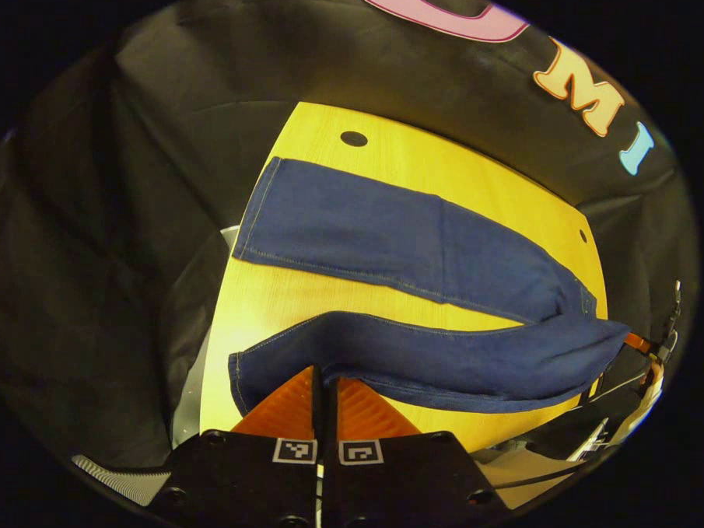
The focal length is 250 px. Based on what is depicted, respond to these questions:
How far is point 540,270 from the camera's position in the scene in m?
0.391

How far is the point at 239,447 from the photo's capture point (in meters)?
0.053

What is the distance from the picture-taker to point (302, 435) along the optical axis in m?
0.070

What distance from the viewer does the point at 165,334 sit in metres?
0.627

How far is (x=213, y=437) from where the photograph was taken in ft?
0.180

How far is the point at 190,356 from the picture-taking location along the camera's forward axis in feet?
2.520

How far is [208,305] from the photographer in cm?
83.9

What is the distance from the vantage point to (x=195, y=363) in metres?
0.782
